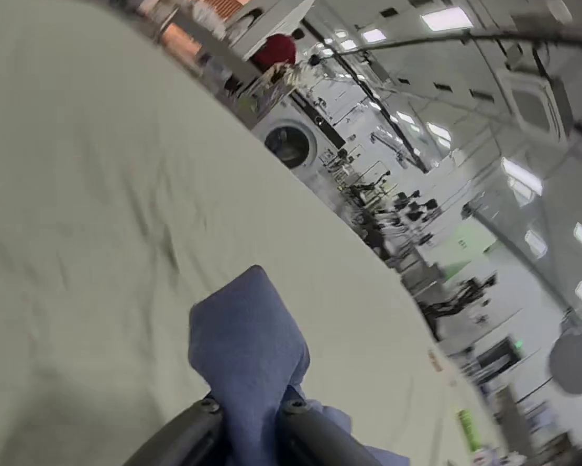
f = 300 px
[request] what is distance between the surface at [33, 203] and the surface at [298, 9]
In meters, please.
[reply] The distance is about 7.599 m.
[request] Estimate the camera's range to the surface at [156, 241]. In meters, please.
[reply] Roughly 0.286 m from the viewpoint.
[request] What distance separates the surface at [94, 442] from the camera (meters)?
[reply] Depth: 0.119 m.
